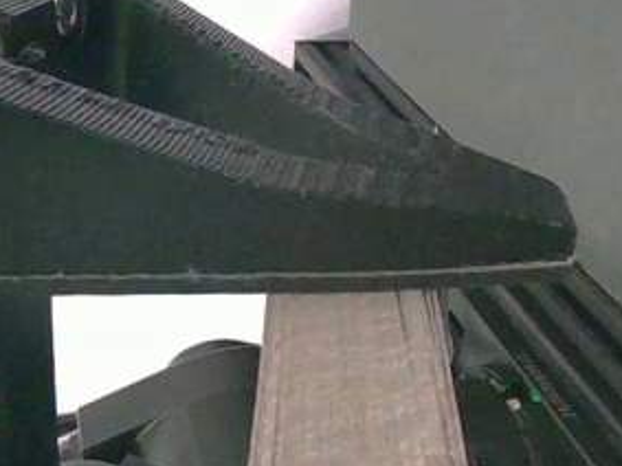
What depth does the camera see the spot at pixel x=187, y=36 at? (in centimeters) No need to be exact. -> 11 centimeters.
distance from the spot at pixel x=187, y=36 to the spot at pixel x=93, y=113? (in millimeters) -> 33 millimeters.
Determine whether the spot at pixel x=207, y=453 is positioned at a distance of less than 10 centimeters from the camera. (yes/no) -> No.
